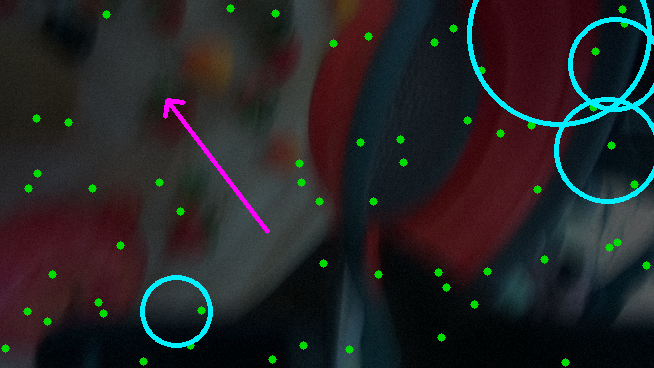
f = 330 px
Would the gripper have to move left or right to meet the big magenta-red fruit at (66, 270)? left
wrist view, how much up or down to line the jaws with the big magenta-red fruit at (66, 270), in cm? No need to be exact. down: 4 centimeters
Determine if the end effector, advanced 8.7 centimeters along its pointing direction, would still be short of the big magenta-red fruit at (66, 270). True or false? false
